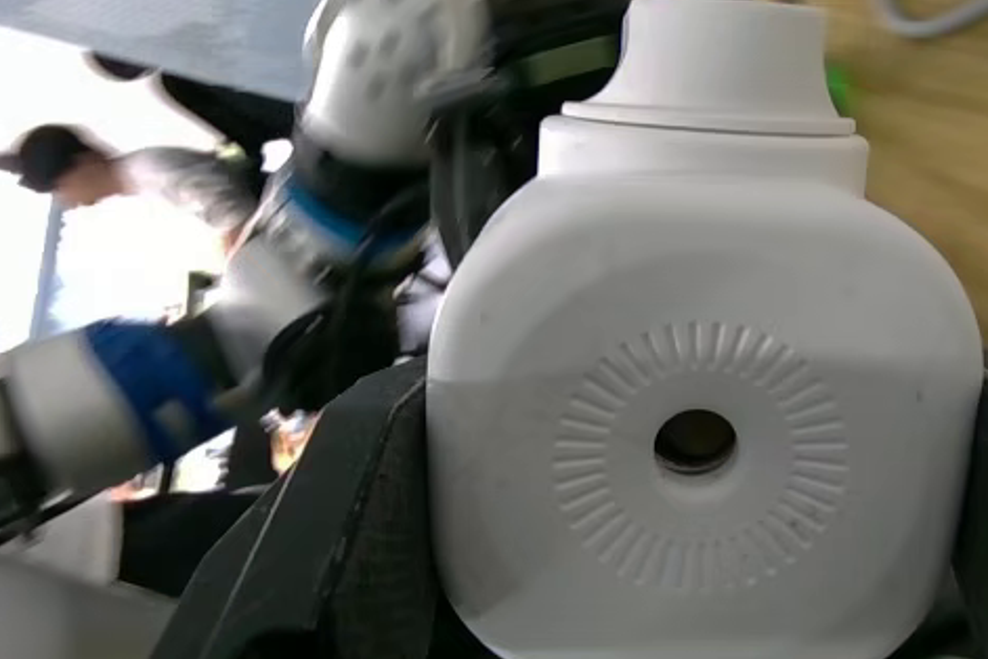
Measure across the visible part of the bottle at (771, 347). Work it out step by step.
Physical span ~ 5.5 cm
Edge pixels: (431, 347), (980, 347)
Apparent span = 980 - 431 = 549 px
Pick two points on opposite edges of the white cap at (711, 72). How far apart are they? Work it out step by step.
Physical span ~ 1.2 cm
Edge pixels: (708, 128), (716, 0)
Apparent span = sqrt((716 - 708)**2 + (128 - 0)**2) = 128 px
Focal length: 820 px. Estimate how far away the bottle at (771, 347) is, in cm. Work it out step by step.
Distance = focal length * physical span / apparent span = 820 * 5.5 / 549 = 8.2 cm
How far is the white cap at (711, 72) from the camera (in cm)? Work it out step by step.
Distance = focal length * physical span / apparent span = 820 * 1.2 / 128 = 7.7 cm
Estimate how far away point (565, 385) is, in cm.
8.0
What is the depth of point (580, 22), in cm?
20.4
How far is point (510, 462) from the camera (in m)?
0.082
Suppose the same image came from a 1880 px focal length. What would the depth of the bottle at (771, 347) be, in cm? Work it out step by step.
Distance = focal length * physical span / apparent span = 1880 * 5.5 / 549 = 18.8 cm
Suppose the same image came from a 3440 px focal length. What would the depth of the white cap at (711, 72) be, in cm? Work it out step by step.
Distance = focal length * physical span / apparent span = 3440 * 1.2 / 128 = 32.2 cm
